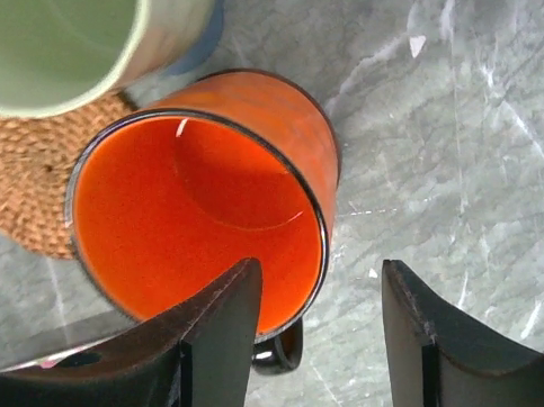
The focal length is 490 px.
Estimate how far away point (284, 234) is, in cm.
23.6
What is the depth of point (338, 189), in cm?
25.3
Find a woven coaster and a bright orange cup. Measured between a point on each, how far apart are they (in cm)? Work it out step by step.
Woven coaster: at (10, 153), depth ≈ 24.4 cm
Bright orange cup: at (203, 181), depth ≈ 24.0 cm
Difference in the image plane ≈ 10.0 cm
Depth difference = 24.4 − 24.0 = 0.4 cm
Distance = √(difference in the image plane² + depth difference²) = √(10.0² + 0.4²) = 10.0 cm
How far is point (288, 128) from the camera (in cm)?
16.6
